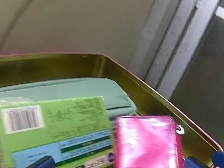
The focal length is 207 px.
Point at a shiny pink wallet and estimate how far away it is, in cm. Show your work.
Pixel: (147, 159)
Opposite edges: (113, 162), (182, 157)
Apparent span = sqrt((182 - 113)^2 + (162 - 157)^2) = 69 px
Physical span: about 7.1 cm
Depth = focal length * physical span / apparent span = 207 * 7.1 / 69 = 21.3 cm
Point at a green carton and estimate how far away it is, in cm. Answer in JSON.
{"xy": [52, 134], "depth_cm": 18.4}
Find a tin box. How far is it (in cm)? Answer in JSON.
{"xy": [168, 103], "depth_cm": 32.6}
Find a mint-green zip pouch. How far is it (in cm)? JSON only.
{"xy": [57, 90], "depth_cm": 26.7}
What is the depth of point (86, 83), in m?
0.295
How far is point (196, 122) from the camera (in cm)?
49.4
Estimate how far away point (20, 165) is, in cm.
15.6
